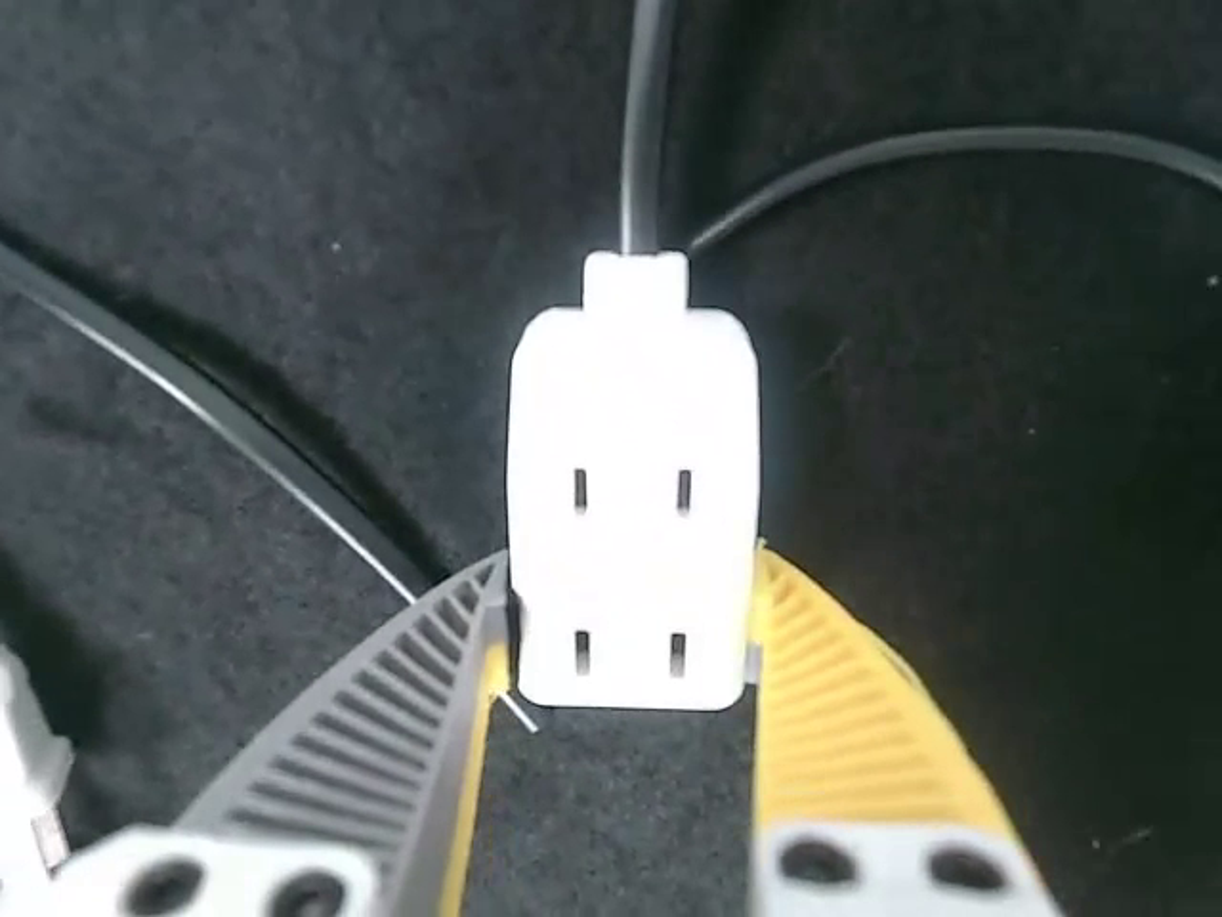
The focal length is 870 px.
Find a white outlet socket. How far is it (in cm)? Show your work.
Position in the image: (634, 509)
Endpoints: (632, 256), (632, 707)
Apparent span = 707 - 256 = 451 px
Actual span ≈ 5.4 cm
Distance from the camera = focal length * actual span / apparent span = 870 * 5.4 / 451 = 10.4 cm
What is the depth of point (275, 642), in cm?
13.2
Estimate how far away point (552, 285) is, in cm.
11.4
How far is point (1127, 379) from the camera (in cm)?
11.2
